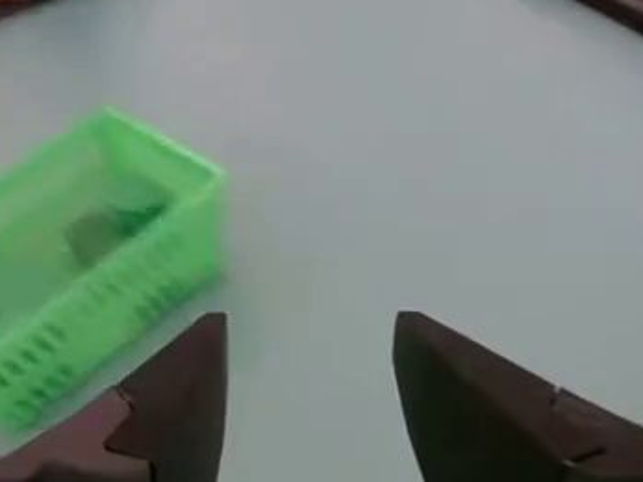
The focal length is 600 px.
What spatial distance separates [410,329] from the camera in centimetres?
10.0

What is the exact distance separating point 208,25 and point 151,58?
0.190ft

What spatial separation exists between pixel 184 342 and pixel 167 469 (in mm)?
29

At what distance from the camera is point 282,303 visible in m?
0.277

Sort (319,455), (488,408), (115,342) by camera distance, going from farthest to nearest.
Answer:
(115,342), (319,455), (488,408)

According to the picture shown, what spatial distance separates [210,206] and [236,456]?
4.07 inches

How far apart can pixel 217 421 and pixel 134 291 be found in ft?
0.573

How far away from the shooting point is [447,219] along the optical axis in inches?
11.74

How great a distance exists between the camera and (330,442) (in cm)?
22.6

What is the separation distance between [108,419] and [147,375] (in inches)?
0.49

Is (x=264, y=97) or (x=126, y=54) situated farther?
(x=126, y=54)

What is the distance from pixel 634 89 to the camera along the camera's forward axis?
0.341 metres

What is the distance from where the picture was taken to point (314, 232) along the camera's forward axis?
1.003 ft

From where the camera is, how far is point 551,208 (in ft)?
0.960

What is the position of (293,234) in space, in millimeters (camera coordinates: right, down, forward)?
(-15, -3, 307)

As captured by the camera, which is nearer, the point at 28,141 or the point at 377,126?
the point at 377,126

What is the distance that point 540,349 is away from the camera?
242mm

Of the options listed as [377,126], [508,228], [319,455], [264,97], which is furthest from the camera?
[264,97]

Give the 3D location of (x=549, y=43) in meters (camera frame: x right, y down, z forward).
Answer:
(0.139, -0.122, 0.385)

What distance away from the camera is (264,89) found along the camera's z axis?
40.3 cm

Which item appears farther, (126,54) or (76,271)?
(126,54)

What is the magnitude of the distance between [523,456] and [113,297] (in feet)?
0.672

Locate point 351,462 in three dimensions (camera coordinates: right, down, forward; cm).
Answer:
(1.0, 8.0, 22.0)
